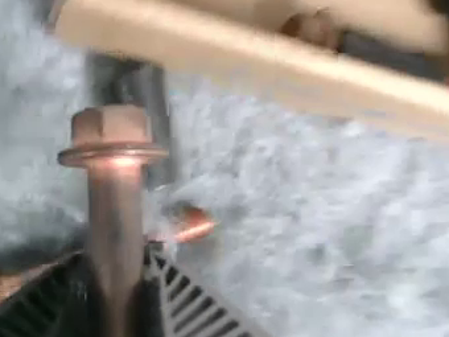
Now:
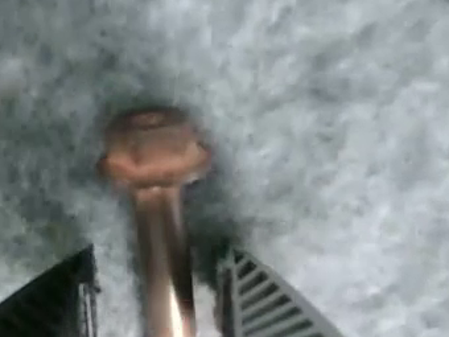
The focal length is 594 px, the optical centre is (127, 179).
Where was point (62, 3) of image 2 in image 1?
out of view
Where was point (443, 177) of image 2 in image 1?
out of view
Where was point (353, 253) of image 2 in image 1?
out of view
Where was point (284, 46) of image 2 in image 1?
out of view
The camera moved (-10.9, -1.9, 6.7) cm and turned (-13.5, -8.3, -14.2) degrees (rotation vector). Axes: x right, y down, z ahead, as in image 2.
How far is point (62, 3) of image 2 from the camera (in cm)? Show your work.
Same point in image 1: out of view, so can't triangulate
Depth by eye ≈ 10.7 cm
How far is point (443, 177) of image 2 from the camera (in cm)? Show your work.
Same point in image 1: out of view, so can't triangulate
Depth by eye ≈ 11.5 cm
